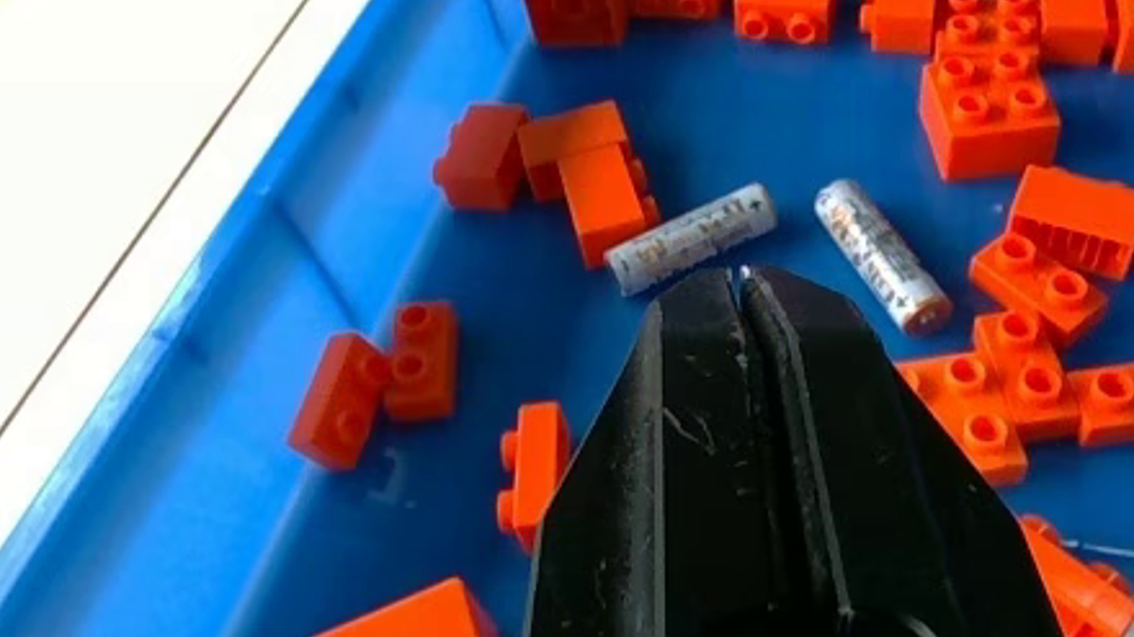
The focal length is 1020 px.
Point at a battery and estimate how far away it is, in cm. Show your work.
Location: (846, 212)
Endpoints: (829, 187), (936, 330)
Apparent size = √((936 - 829)² + (330 - 187)²) = 179 px
Actual size ≈ 4.7 cm
Distance from the camera = focal length × actual size / apparent size = 1020 × 4.7 / 179 = 26.8 cm
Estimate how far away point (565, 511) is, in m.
0.065
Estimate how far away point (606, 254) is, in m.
0.268
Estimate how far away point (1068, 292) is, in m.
0.239
